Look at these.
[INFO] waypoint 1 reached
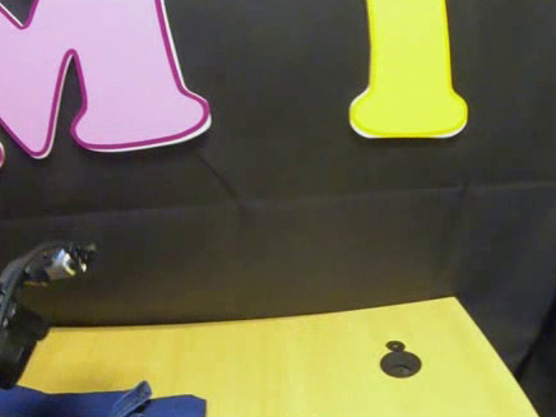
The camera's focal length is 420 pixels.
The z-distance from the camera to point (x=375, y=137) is 0.451 meters.
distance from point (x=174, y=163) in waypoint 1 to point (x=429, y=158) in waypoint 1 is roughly 0.304 meters
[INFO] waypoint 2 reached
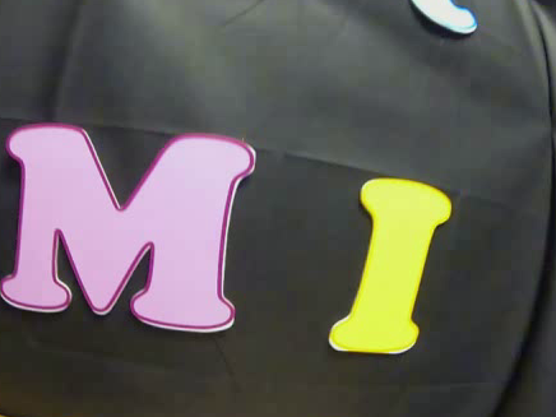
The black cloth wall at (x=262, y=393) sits 0.611 meters from the camera.
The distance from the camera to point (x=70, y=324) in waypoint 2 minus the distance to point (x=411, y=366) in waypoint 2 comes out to -0.084 meters.
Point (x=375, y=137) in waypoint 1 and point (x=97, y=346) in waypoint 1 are 0.521 meters apart.
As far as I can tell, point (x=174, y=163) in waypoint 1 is 0.448 meters from the camera.
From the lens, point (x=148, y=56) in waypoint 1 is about 0.387 meters away.
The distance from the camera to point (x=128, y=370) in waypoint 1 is 0.495 meters.
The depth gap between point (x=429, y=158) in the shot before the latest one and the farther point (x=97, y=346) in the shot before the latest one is 0.077 meters.
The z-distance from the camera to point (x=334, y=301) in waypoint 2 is 0.613 meters.
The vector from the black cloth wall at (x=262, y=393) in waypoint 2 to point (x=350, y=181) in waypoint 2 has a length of 0.414 meters.
